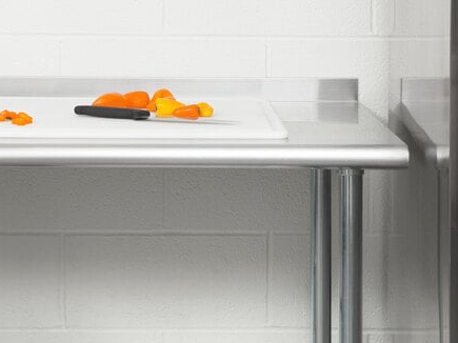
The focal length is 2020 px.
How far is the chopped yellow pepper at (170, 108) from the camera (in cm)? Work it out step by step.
Opposite edges: (154, 104), (183, 104)
Physical span ≈ 5.3 cm
Span in pixels = 183 - 154 = 29 px
Depth = focal length × physical span / span in pixels = 2020 × 5.3 / 29 = 369.2 cm
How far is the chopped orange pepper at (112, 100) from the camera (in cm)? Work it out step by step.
Opposite edges: (92, 102), (127, 104)
Physical span ≈ 6.6 cm
Span in pixels = √((127 - 92)² + (104 - 102)²) = 35 px
Depth = focal length × physical span / span in pixels = 2020 × 6.6 / 35 = 380.9 cm
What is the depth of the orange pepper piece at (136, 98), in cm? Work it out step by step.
Opposite edges: (125, 99), (149, 99)
Physical span ≈ 4.6 cm
Span in pixels = 149 - 125 = 24 px
Depth = focal length × physical span / span in pixels = 2020 × 4.6 / 24 = 387.2 cm
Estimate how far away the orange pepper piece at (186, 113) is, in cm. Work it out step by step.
Opposite edges: (172, 114), (199, 114)
Physical span ≈ 4.9 cm
Span in pixels = 199 - 172 = 27 px
Depth = focal length × physical span / span in pixels = 2020 × 4.9 / 27 = 366.6 cm
